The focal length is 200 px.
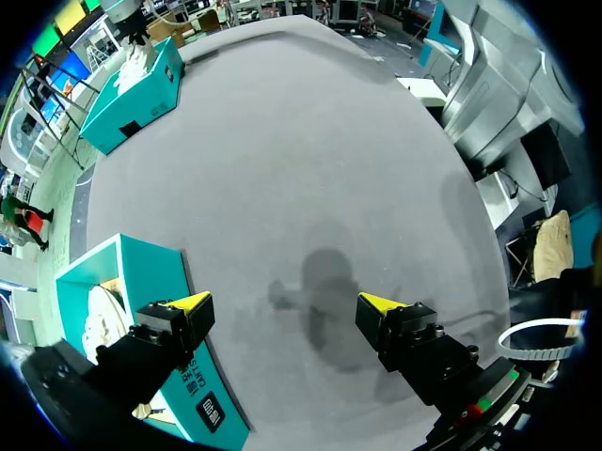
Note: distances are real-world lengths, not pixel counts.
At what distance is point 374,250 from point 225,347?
0.920ft

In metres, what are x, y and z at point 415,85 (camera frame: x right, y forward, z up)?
(0.604, 0.673, 0.696)

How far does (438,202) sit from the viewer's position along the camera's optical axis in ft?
0.98

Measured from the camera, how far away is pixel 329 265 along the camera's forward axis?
0.28 metres

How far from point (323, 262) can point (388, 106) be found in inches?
14.98

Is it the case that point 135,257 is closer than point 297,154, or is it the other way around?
point 135,257

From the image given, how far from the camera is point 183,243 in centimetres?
30.4

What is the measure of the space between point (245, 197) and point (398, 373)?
400 millimetres

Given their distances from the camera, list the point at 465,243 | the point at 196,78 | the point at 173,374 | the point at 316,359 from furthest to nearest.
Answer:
the point at 196,78, the point at 465,243, the point at 316,359, the point at 173,374

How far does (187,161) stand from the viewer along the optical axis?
1.142 ft

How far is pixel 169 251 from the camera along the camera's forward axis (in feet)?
0.88

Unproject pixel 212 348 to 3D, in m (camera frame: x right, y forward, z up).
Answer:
(-0.133, 0.258, -0.200)

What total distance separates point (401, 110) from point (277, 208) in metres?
0.37

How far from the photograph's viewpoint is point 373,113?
35.7cm

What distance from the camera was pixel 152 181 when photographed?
0.34 metres

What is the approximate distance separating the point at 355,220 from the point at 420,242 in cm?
12.4

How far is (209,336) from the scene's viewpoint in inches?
10.36

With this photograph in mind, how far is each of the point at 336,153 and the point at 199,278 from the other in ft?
1.03

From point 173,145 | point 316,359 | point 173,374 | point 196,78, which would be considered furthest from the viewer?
point 196,78

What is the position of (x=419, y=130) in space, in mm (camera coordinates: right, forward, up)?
(277, 343, 212)

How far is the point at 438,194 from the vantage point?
304mm

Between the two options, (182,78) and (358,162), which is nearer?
(358,162)
